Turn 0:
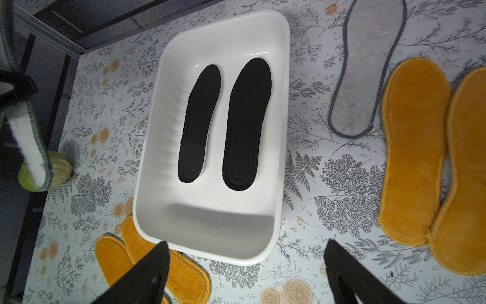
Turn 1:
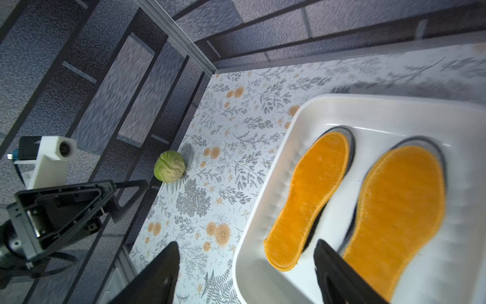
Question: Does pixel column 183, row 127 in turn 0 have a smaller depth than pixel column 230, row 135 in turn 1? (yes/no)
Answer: yes

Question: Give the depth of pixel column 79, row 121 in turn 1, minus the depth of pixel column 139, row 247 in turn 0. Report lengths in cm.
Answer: 13.9

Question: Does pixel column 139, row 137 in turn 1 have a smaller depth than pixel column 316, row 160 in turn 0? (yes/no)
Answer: no

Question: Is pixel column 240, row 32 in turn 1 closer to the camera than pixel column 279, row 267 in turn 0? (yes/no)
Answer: no

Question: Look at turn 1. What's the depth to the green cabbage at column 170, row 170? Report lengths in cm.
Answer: 51.9

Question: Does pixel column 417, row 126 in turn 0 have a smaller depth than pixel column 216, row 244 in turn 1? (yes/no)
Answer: yes

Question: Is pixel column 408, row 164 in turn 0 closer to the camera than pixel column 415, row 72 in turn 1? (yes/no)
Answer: yes

